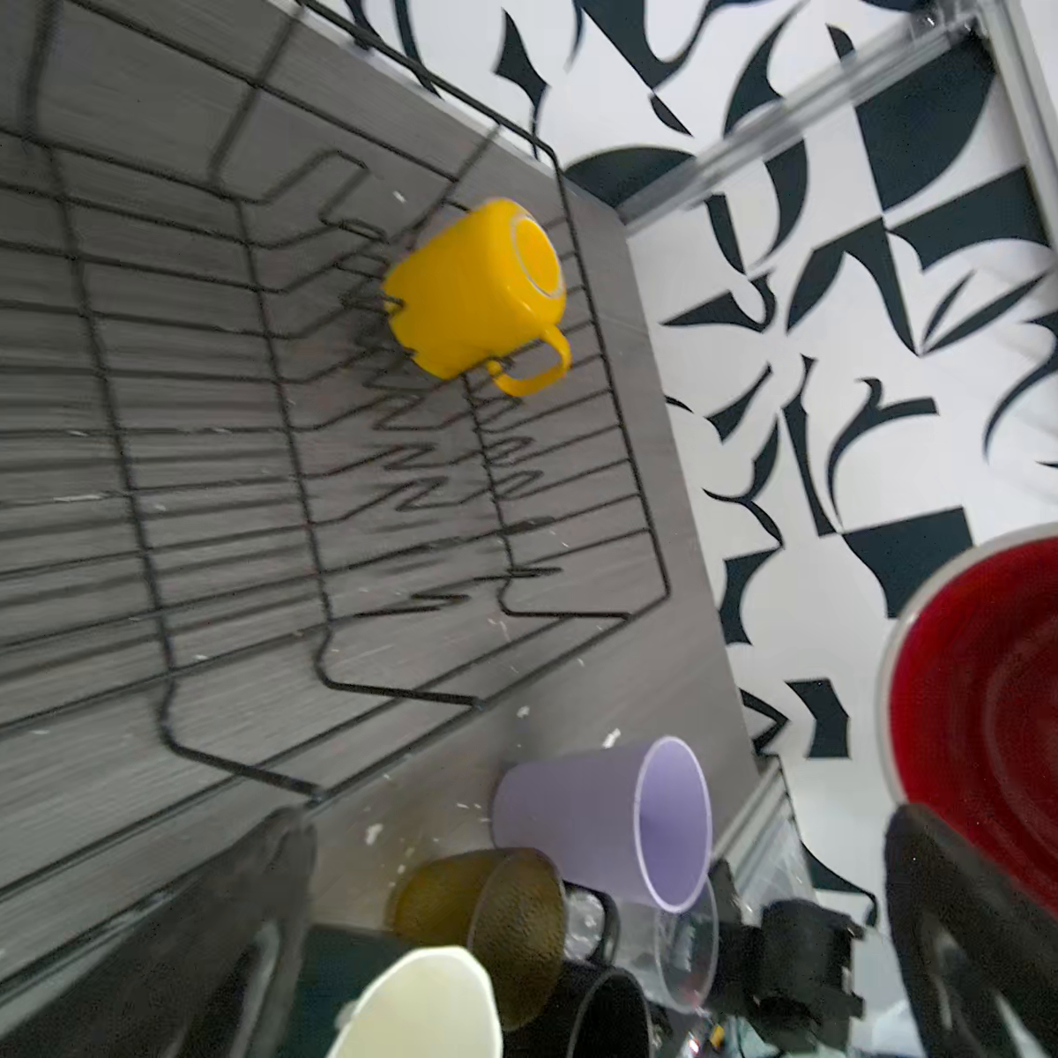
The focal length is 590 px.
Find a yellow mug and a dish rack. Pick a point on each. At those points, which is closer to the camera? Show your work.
Yellow mug: at (474, 288), depth ≈ 36.1 cm
Dish rack: at (104, 479), depth ≈ 26.8 cm
Comparison: 26.8 < 36.1
Closer: dish rack
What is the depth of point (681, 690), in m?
0.646
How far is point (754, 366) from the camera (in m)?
0.783
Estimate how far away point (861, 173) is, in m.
0.698
